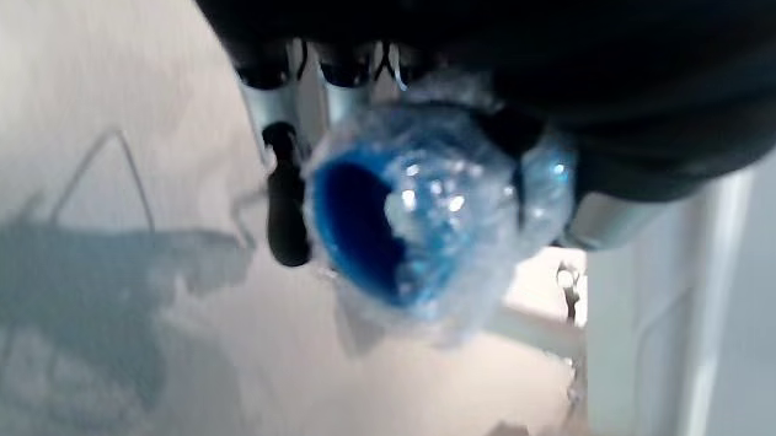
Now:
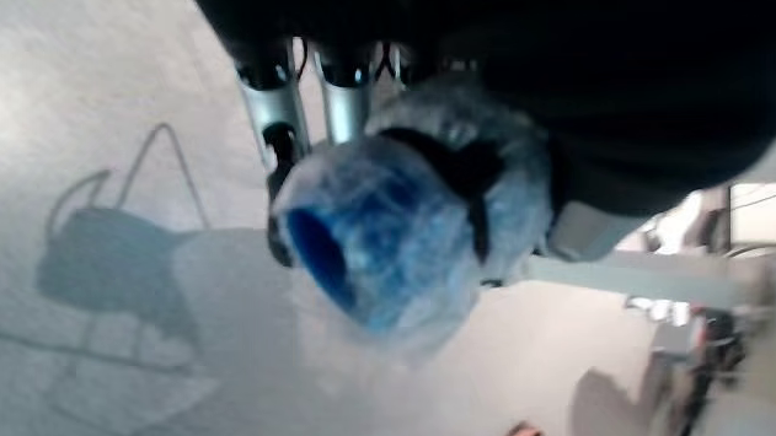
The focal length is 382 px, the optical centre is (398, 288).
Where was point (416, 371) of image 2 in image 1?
[346, 393]
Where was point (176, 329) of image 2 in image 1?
[130, 333]
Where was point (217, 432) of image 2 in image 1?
[152, 430]
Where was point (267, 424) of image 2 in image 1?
[200, 427]
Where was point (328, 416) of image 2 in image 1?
[259, 426]
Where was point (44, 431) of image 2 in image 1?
out of view
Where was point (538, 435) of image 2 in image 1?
out of view
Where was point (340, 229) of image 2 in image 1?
moved
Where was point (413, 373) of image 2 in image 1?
[344, 395]
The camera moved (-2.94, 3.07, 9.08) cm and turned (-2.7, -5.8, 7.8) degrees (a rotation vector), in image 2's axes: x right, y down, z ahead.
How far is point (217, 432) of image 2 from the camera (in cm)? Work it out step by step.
In image 1: (152, 430)
Lens distortion: small
Without the rotation = (152, 430) rotated by (2.7, 5.8, -7.8) degrees = (225, 430)
Shift in x = 225 − 217 = 8 px, too small to triangulate
Depth by eye ≈ 47.8 cm
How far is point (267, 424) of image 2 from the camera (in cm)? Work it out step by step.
In image 1: (200, 427)
Lens distortion: small
Without the rotation = (200, 427) rotated by (2.7, 5.8, -7.8) degrees = (267, 423)
Shift in y = 423 − 424 = -1 px, too small to triangulate
Depth by eye ≈ 51.6 cm
